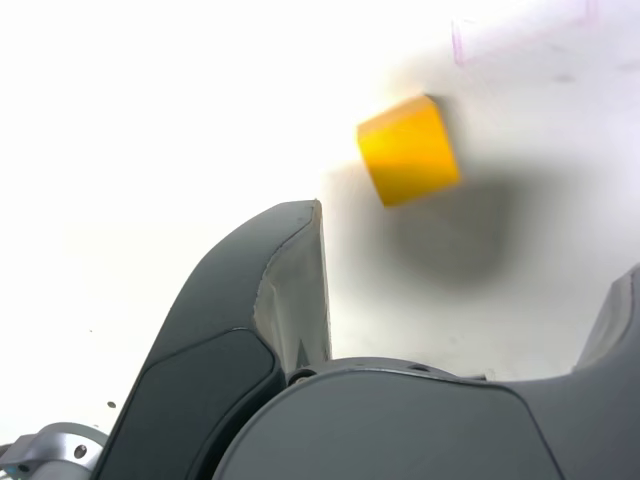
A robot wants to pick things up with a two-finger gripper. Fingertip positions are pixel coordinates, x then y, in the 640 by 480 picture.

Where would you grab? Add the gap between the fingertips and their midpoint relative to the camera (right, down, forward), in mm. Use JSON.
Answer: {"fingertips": [[351, 167], [460, 122]], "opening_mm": 62, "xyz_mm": [47, -52, 212]}

